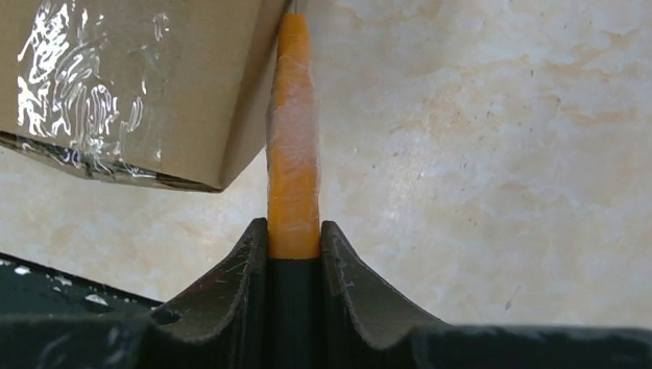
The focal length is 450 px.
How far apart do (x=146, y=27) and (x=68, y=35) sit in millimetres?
25

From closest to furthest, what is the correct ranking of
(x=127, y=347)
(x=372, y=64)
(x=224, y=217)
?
(x=127, y=347), (x=372, y=64), (x=224, y=217)

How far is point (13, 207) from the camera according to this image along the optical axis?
0.33 m

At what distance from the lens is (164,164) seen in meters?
0.15

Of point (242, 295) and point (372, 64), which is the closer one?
point (242, 295)

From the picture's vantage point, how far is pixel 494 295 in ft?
1.21

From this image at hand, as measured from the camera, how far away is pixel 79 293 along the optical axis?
35.1cm

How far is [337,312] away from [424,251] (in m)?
0.29

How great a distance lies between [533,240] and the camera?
359 millimetres

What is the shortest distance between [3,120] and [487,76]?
296 millimetres

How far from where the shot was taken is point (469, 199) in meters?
0.35

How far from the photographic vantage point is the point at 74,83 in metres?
0.14

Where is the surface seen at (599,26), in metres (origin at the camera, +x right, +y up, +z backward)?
(0.196, 0.114, -0.324)

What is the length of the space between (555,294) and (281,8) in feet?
1.06

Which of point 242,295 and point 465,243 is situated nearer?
point 242,295

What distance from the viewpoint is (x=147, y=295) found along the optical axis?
355 mm

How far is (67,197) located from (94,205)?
0.069 ft

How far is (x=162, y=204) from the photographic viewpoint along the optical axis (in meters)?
0.34

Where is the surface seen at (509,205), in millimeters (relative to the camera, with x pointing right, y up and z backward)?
(141, -16, -352)

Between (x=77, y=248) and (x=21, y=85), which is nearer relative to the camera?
(x=21, y=85)

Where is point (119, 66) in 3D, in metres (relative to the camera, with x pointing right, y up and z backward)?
(-0.067, 0.038, -0.141)

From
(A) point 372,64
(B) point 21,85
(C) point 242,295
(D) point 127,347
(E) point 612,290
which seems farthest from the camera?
(E) point 612,290

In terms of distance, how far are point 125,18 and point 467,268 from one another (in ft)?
1.01
